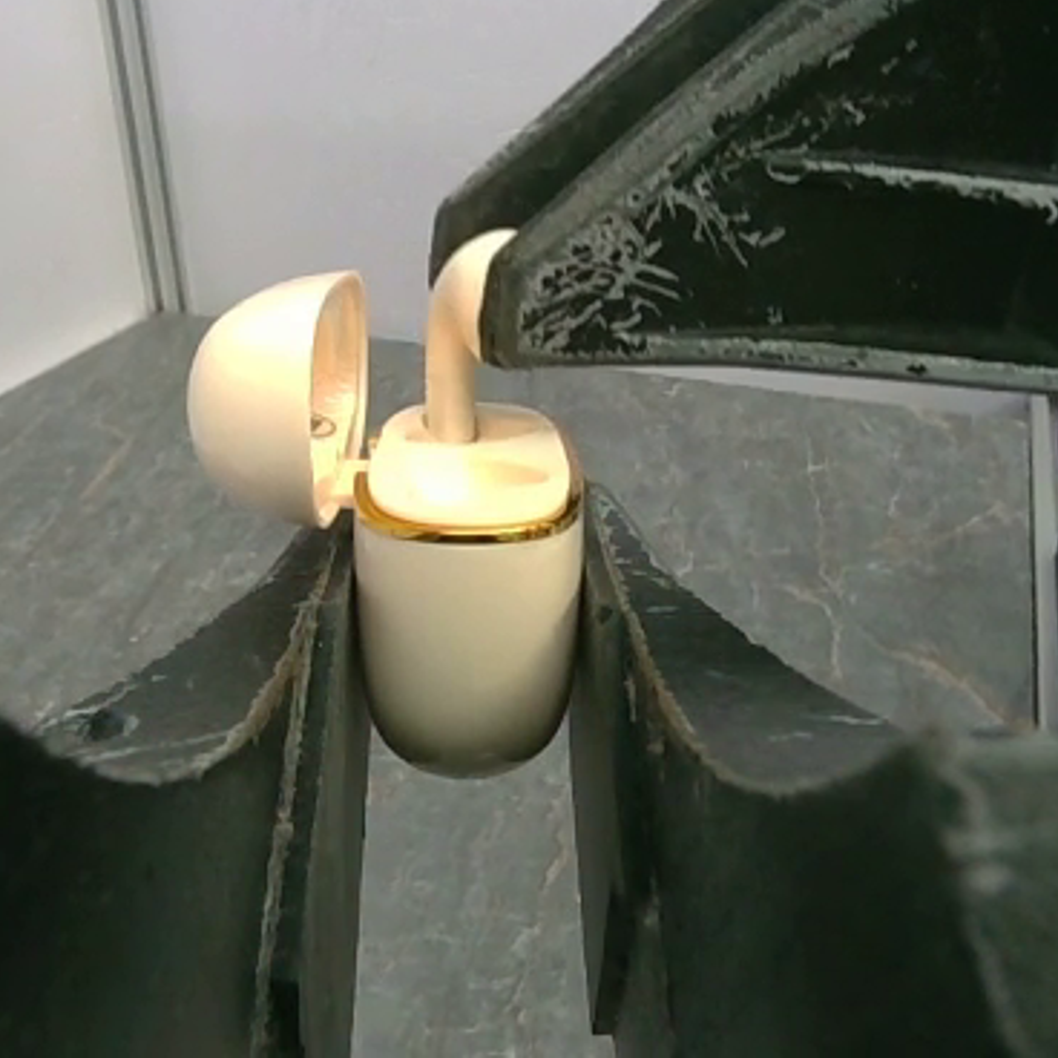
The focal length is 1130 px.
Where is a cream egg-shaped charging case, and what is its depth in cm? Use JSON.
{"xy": [464, 495], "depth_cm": 10.7}
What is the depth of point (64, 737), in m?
0.071
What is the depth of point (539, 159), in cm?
14.0
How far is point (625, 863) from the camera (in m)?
0.082
